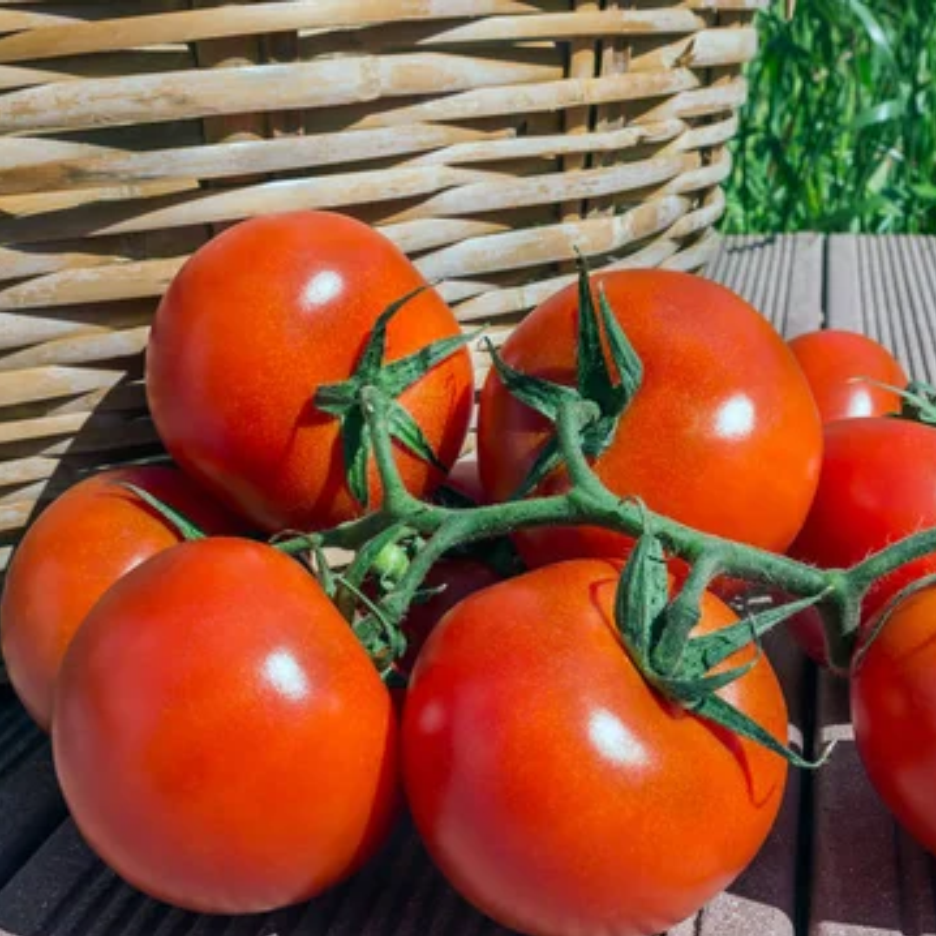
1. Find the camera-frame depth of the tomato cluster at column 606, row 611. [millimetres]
384 mm
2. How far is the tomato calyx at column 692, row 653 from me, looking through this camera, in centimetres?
37.3 cm
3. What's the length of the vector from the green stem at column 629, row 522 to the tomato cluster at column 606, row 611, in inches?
0.6 in
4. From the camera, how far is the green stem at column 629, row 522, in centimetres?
38.6 cm
